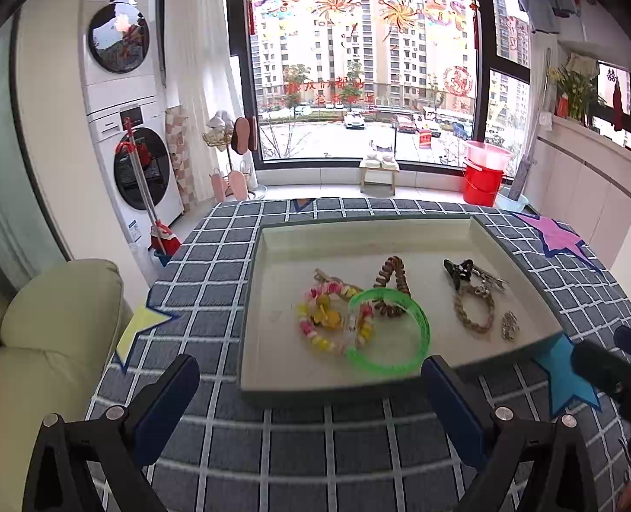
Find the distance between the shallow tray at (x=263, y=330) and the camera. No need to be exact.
Around 22 centimetres.
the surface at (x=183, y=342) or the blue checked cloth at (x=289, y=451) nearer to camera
The blue checked cloth at (x=289, y=451).
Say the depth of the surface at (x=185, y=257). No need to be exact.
Around 32 centimetres.
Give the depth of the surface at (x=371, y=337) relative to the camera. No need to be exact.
Around 21 centimetres.
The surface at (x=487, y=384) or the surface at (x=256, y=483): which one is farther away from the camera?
The surface at (x=487, y=384).
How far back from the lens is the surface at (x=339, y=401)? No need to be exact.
Around 16 centimetres.
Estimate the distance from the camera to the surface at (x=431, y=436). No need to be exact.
Around 14 centimetres.
